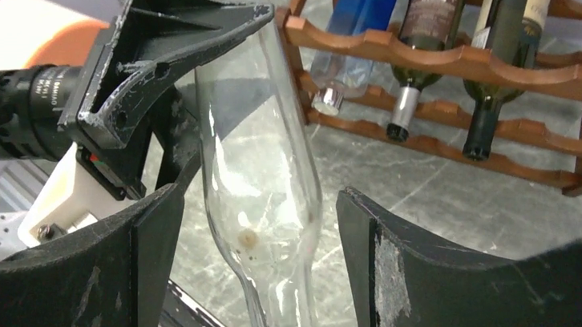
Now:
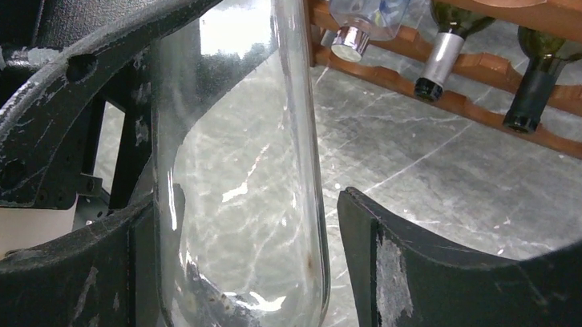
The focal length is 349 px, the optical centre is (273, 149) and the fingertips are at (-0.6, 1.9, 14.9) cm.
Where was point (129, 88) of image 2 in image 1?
[169, 127]
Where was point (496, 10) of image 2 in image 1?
[430, 66]
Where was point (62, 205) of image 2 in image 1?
[121, 196]
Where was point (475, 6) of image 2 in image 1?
[416, 66]
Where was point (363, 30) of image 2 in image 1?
[338, 90]
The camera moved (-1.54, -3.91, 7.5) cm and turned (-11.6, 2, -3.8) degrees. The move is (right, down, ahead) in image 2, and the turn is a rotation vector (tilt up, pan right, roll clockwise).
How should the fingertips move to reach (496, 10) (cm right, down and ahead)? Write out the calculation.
Same point in image 1: (430, 66)
Lens distortion: small
Corrected for the turn = (430, 66) rotated by (11.6, -2, 3.8) degrees = (434, 0)
Parallax in x = 434 - 496 = -62 px
Pixels from centre = 434 - 273 = 161 px
Depth = (focal length · move right - pixels from centre · move ahead) / parallax = (349 · (-1.54) - 161 · 7.5) / (-62) = (-537.46 - 1207.5) / (-62) = -1744.96 / (-62) = 28.1 cm
Right of the camera ≈ 18.2 cm
Down from the camera ≈ -11.5 cm
From the fingertips = (right, down, depth) - fingertips = (18.2, -11.5, 28.1) - (-0.6, 1.9, 14.9) = (18.8, -13.4, 13.2) cm
If I closed now, would that point be between the fingertips? no
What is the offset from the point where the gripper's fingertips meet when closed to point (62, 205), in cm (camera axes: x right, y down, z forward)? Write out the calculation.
Same point in image 1: (121, 196)
Lens distortion: small
Corrected for the turn = (121, 196) rotated by (11.6, -2, 3.8) degrees = (106, 115)
Parallax in y = 115 - 205 = -90 px
Pixels from centre = 115 - 149 = -34 px
Depth = (focal length · move down - pixels from centre · move ahead) / parallax = (349 · (-3.91) - (-34) · 7.5) / (-90) = (-1364.59 - (-255)) / (-90) = -1109.59 / (-90) = 12.3 cm
Right of the camera = (x - centre x) · depth / focal length = (62 - 273) · 12.3 / 349 = -7.4 cm
Down from the camera = (y - centre y) · depth / focal length = (205 - 149) · 12.3 / 349 = 2.0 cm
From the fingertips = (right, down, depth) - fingertips = (-7.4, 2.0, 12.3) - (-0.6, 1.9, 14.9) = (-6.8, 0.1, -2.6) cm
If I closed now, would that point be between the fingertips? no
